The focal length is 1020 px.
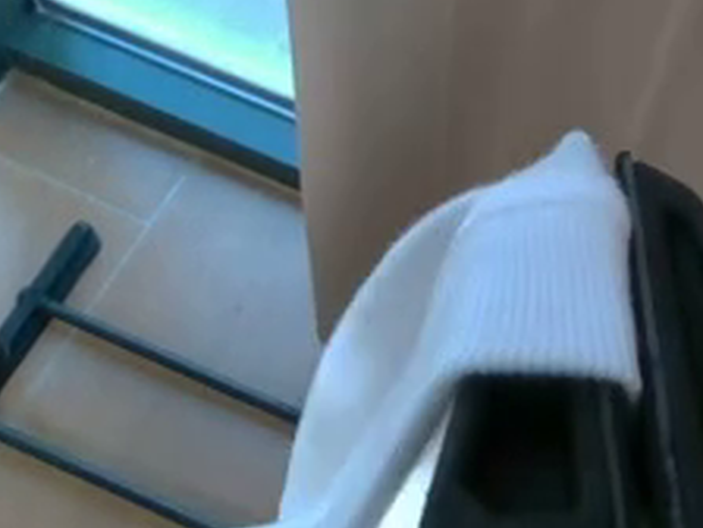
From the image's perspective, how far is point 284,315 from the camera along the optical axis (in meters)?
1.362

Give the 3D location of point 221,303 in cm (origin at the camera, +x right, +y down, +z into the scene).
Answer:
(-16.4, 5.1, 137.3)

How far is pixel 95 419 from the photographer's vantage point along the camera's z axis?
4.238 ft

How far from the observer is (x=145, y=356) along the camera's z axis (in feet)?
4.359

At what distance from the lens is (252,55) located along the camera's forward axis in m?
1.487

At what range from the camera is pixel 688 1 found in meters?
0.677

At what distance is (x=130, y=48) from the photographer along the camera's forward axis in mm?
1533

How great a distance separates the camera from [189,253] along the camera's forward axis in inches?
55.57

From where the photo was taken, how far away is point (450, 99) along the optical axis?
916 millimetres

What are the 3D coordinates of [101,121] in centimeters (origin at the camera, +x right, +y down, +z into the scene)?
(-35.0, -20.6, 152.2)

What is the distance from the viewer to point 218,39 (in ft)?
4.945

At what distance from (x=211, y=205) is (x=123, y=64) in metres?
0.257

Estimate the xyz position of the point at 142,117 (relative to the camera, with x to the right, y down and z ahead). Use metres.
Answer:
(-0.291, -0.210, 1.512)
